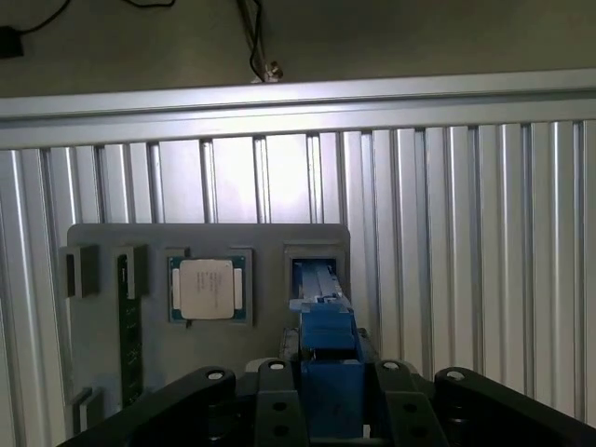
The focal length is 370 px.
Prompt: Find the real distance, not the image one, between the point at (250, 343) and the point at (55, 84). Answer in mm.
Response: roughly 1156mm

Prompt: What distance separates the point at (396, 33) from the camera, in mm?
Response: roughly 1071mm

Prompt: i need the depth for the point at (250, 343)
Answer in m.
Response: roughly 0.27m

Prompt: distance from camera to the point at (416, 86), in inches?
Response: roughly 11in

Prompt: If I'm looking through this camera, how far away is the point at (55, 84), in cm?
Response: roughly 106cm

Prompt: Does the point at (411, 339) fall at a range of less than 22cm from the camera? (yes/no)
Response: no

